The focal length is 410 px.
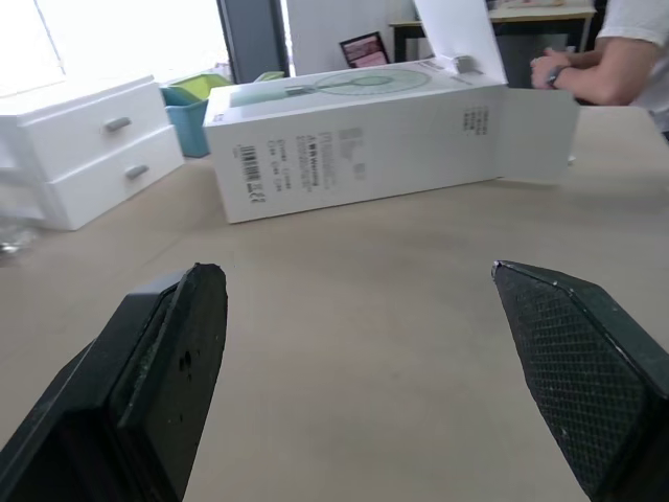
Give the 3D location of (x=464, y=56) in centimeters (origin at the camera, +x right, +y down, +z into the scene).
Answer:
(12.1, -18.0, 37.9)

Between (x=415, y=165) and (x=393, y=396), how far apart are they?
8.72 inches

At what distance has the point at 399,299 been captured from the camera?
0.806ft

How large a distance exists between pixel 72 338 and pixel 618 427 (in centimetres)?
27.0

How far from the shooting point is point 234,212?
0.34 m

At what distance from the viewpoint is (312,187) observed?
0.34 meters

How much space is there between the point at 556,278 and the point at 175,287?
73 mm

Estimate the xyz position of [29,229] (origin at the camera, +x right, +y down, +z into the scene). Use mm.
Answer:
(-278, -19, 371)

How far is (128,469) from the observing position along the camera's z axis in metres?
0.06

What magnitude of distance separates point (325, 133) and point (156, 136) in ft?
0.72

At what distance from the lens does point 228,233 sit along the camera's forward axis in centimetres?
33.6

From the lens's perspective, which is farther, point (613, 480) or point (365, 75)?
point (365, 75)

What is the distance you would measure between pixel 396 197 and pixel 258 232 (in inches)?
4.90

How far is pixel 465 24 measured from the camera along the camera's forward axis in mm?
362

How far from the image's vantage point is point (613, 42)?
785 millimetres

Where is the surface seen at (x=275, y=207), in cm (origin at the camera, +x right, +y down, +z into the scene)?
(-4.9, -3.6, 34.5)

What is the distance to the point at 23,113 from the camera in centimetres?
32.0

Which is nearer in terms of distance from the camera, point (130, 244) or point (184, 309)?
point (184, 309)

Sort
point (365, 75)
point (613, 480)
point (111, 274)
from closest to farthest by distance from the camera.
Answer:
1. point (613, 480)
2. point (111, 274)
3. point (365, 75)

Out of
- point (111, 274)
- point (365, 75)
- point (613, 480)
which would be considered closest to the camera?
point (613, 480)

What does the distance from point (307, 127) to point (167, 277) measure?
260 millimetres

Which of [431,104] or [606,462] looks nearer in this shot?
[606,462]

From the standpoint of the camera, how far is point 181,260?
30.9cm
